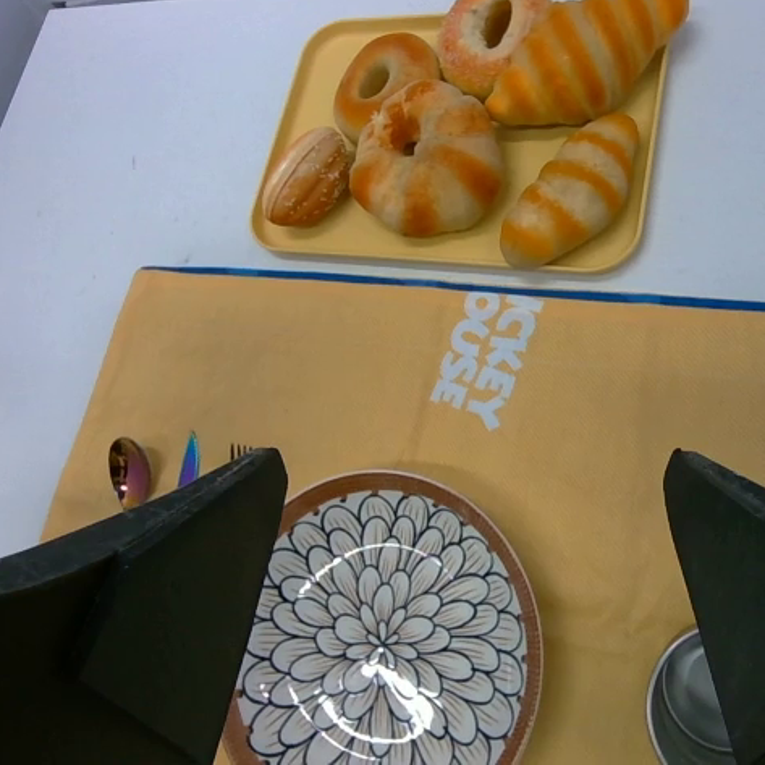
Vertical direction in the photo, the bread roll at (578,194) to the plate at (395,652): down.
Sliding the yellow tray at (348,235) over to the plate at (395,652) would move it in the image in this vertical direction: down.
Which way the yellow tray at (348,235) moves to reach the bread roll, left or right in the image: right.
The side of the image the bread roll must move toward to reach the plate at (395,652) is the left.
